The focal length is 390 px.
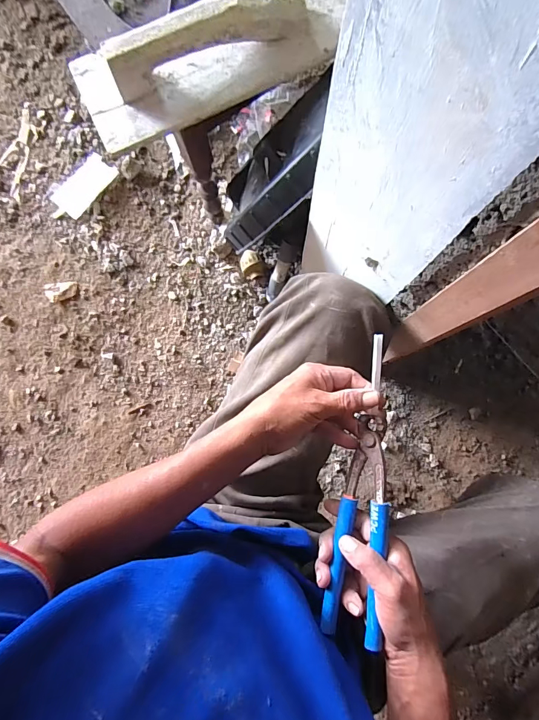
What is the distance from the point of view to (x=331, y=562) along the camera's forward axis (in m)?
0.380

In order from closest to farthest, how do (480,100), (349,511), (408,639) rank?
(480,100), (408,639), (349,511)

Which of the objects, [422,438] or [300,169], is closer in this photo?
[300,169]

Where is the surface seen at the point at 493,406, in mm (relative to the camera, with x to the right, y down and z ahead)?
(502, 107, 831)

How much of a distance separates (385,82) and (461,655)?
1.012m

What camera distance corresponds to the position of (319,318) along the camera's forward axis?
1.572ft

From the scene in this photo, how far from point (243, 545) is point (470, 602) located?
0.973 feet

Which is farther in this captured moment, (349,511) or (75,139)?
(75,139)

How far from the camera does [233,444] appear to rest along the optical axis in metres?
0.367

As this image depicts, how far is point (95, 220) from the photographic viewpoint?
2.951 ft

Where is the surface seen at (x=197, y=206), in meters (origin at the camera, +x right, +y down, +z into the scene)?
(-0.156, -0.334, 0.897)

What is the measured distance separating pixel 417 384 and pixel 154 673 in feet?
2.477

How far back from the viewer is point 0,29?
0.972 metres

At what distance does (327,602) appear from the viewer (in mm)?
376

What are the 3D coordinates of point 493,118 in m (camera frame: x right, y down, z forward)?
(0.129, -0.136, 0.227)

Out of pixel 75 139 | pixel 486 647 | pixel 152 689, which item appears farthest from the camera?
pixel 75 139

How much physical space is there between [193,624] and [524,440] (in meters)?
0.836

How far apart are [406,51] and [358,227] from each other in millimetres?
197

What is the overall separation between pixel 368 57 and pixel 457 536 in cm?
52.9

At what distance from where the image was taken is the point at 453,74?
0.755ft

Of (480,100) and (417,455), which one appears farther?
(417,455)

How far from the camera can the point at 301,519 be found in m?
0.494

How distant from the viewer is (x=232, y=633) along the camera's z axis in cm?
27.8
